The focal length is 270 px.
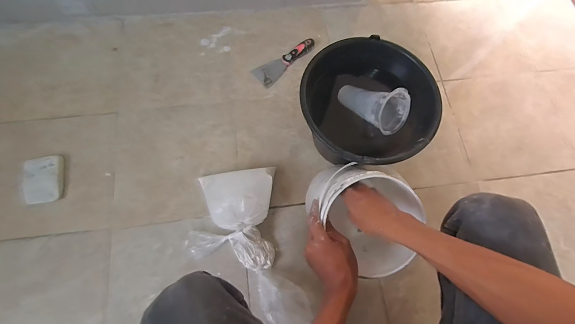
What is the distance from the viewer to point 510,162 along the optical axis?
0.699 meters

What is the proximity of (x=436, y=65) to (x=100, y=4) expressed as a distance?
3.103 feet

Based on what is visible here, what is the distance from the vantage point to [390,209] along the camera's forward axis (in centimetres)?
41.0

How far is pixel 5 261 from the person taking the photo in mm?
605

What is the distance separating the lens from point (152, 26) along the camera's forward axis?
771 millimetres

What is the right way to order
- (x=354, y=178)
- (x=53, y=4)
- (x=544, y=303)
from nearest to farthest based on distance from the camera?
(x=544, y=303), (x=354, y=178), (x=53, y=4)

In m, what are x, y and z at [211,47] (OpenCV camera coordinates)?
(-0.213, -0.321, 0.771)

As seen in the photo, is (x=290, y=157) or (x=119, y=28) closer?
(x=290, y=157)

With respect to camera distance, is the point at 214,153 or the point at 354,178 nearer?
the point at 354,178

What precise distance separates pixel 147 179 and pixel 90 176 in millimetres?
129

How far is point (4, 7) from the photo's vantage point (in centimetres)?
72.8

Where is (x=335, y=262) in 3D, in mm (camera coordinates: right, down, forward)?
(75, 155, 423)

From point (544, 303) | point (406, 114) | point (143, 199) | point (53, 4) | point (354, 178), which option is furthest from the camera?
point (53, 4)

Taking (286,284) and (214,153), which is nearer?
(286,284)

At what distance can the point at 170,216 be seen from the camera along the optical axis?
2.095 feet

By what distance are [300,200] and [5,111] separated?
0.777 m

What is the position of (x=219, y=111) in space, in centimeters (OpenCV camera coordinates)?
(-18.2, -13.3, 72.7)

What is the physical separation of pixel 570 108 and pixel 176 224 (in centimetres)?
108.7

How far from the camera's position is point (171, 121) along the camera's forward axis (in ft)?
2.315

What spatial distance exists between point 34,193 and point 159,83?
37.6cm

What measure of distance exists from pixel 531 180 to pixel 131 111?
102.7 centimetres

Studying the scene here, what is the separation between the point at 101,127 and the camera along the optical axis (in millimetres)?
682

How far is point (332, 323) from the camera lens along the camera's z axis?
0.358 m
